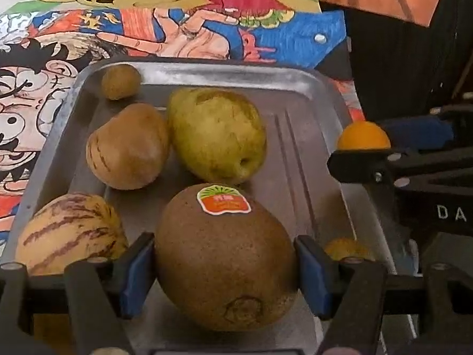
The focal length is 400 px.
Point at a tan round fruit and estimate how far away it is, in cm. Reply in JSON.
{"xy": [129, 146], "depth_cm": 20.0}
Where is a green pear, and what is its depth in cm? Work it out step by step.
Pixel: (217, 135)
Edge pixels: (169, 136), (266, 136)
Size in the image = 266 - 169 = 97 px
True size ≈ 5.3 cm
Depth = focal length × true size / size in the image = 400 × 5.3 / 97 = 21.9 cm
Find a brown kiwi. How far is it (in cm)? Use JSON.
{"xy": [225, 257], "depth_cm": 12.1}
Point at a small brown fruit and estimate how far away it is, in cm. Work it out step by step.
Pixel: (121, 81)
Edge pixels: (100, 83), (141, 83)
Size in the image = 141 - 100 = 41 px
True size ≈ 3.0 cm
Depth = focal length × true size / size in the image = 400 × 3.0 / 41 = 29.3 cm
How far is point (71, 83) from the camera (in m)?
0.30
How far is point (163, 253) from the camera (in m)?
0.13
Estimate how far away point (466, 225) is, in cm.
12.4
